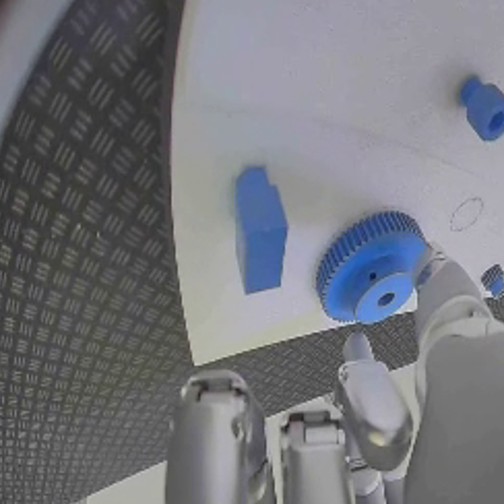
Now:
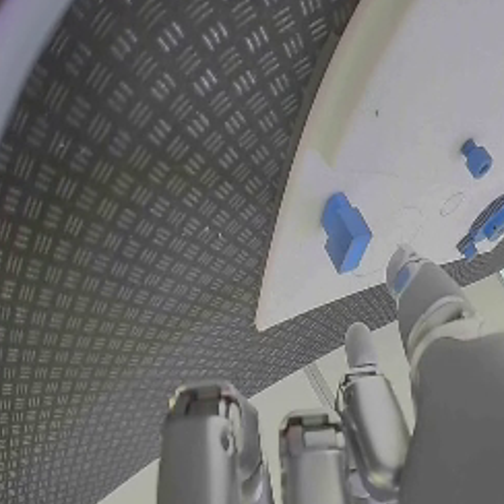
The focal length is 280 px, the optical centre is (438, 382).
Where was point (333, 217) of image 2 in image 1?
[245, 205]
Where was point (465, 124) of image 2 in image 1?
[462, 53]
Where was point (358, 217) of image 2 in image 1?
[275, 203]
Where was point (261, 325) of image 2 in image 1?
[197, 357]
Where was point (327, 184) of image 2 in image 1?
[231, 153]
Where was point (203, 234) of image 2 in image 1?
[77, 233]
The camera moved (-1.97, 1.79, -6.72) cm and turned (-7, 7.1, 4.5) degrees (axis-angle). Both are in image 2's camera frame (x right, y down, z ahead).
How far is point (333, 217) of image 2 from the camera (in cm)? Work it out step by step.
Match in image 1: (245, 205)
Lens distortion: too large to triangulate
Estimated depth: about 11.7 cm
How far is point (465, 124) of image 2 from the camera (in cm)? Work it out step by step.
Match in image 1: (462, 53)
Lens distortion: too large to triangulate
Estimated depth: about 11.8 cm
